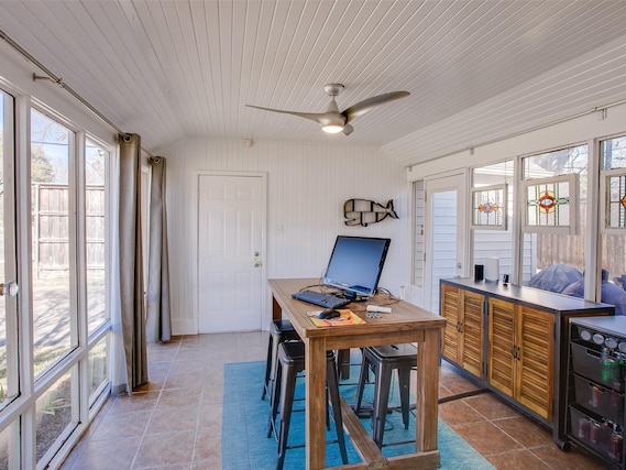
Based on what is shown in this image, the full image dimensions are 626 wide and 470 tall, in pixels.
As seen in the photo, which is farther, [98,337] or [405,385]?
[98,337]

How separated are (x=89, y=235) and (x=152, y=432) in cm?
149

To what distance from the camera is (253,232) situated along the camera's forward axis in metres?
4.93

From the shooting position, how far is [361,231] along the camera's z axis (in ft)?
17.1

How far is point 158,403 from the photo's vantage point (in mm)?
3005

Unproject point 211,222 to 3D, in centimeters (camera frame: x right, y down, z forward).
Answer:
(-127, -15, 486)

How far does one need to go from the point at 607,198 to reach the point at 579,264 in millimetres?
553

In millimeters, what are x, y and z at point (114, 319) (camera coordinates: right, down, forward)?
(-1584, 679, 3131)

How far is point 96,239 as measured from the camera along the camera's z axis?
10.1ft

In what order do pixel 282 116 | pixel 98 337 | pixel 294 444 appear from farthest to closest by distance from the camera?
pixel 282 116 → pixel 98 337 → pixel 294 444

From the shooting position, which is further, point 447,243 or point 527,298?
point 447,243

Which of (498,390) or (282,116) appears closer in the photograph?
(498,390)

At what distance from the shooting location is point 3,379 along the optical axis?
187cm

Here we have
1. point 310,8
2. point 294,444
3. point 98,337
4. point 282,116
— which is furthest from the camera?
point 282,116

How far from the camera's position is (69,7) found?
169 cm

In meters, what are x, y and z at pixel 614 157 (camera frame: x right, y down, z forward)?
(2.09, -0.53, 2.56)

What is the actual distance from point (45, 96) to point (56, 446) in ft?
6.61

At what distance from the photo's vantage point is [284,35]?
7.14 ft

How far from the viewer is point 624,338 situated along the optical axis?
6.29 ft

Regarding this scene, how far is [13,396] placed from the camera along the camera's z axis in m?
1.89

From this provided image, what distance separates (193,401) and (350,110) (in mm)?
2507

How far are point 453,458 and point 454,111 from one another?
2.80m

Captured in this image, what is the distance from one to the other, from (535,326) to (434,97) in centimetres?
192
